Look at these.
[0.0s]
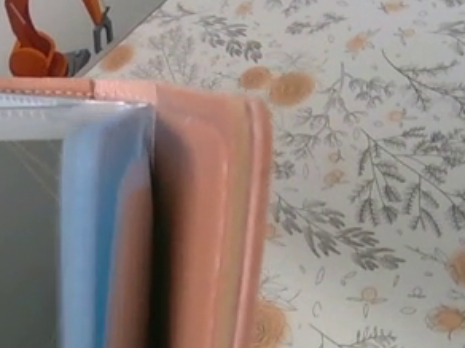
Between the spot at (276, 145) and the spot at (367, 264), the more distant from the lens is the spot at (276, 145).
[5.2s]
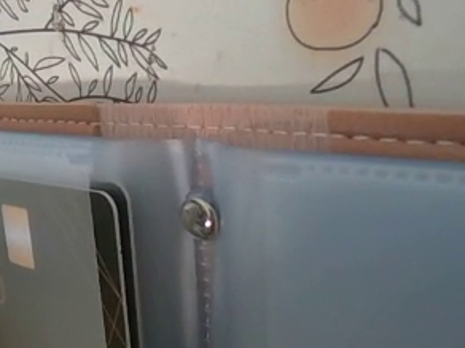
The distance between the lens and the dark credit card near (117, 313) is 0.095 metres.
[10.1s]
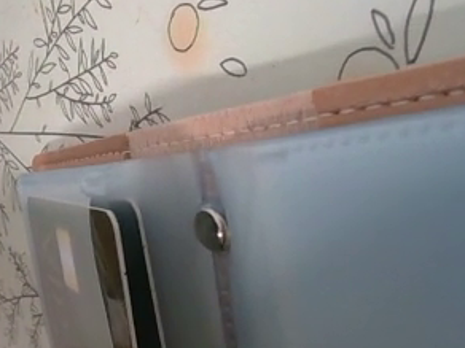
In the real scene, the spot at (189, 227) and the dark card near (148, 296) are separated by 0.014 metres, point to point.
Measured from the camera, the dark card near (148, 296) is 0.099 metres away.
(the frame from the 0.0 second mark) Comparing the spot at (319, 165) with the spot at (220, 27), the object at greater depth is the spot at (220, 27).
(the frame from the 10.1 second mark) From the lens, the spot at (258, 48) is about 0.095 metres away.
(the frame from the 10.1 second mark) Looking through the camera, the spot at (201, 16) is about 0.104 metres away.
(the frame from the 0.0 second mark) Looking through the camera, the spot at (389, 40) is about 0.545 metres away.
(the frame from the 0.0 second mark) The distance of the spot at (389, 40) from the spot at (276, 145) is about 0.131 metres.
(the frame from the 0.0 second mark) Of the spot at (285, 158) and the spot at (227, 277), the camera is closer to the spot at (227, 277).
